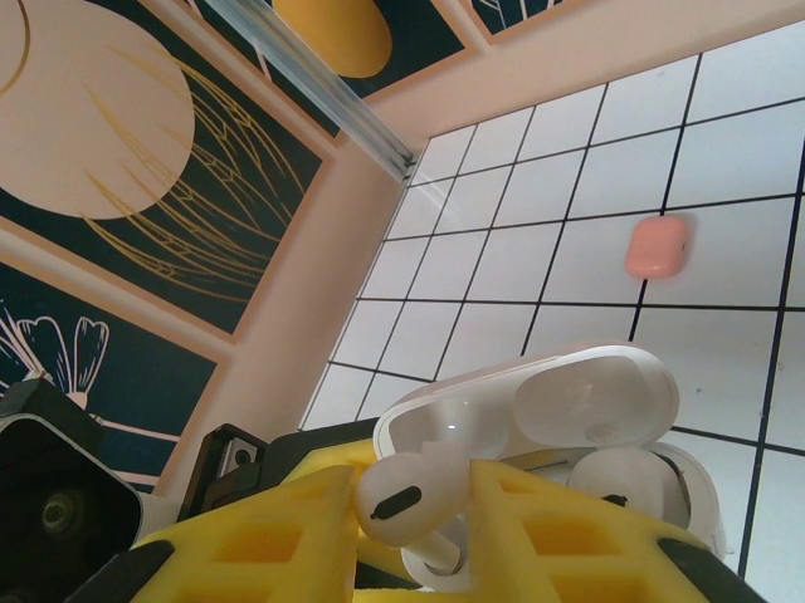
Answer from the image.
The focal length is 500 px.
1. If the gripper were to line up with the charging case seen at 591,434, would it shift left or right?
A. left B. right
B
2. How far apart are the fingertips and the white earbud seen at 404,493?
1.1 centimeters
